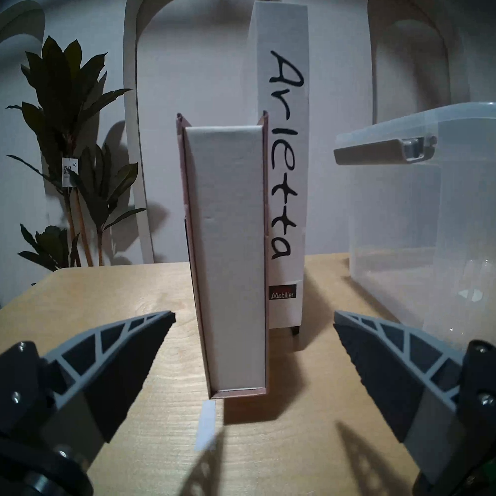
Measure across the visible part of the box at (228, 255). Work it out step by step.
Real size: about 4.0 cm
Edge pixels: (189, 256), (265, 255)
Size in pixels = sqrt((265 - 189)^2 + (256 - 255)^2) = 76 px
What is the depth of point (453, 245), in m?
0.18
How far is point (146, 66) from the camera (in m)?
1.19
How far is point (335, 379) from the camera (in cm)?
20.7
